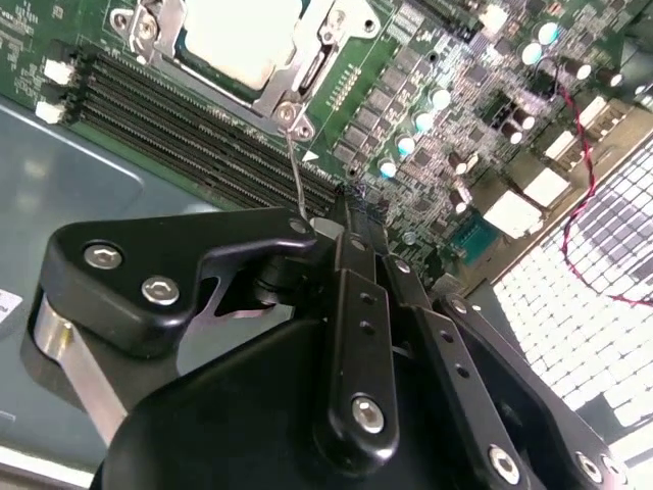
Please tell me whether the spot at pixel (522,310) or the spot at pixel (337,167) is farther from the camera.
spot at pixel (337,167)
Judging by depth only, is the cpu cover at pixel (297,77) nearer to the viewer than the spot at pixel (407,200)? Return a boolean.
true
How far is the spot at pixel (68,280) from where the picture was taken? In centimeters, please. Just the number.
6.8
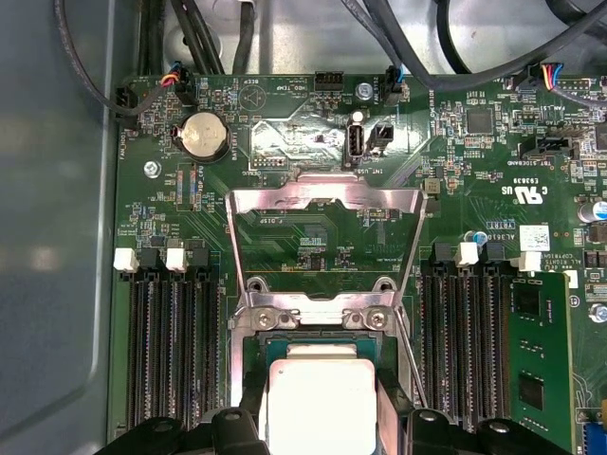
How far is the spot at pixel (276,247) from where the picture was taken? In centimeters, please. Just the number.
16.4
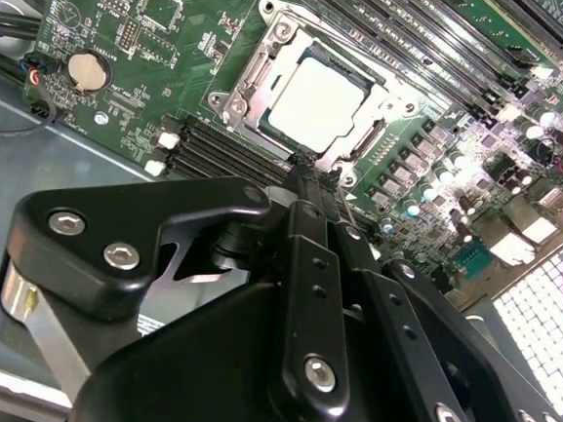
How far is the green circuit board at pixel (138,23) from where the picture was taken? In centimeters, please. Just the number.
19.7
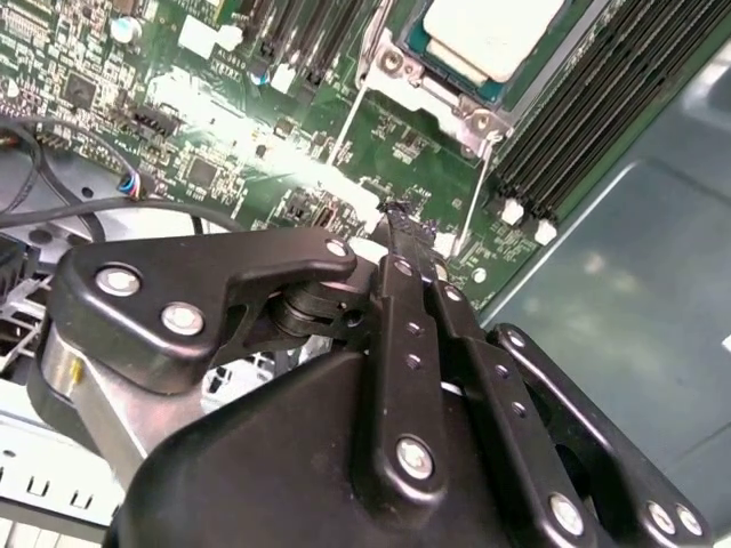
How far is the spot at pixel (174,387) from where the picture was taken? In centimeters, please. Just the number.
6.9
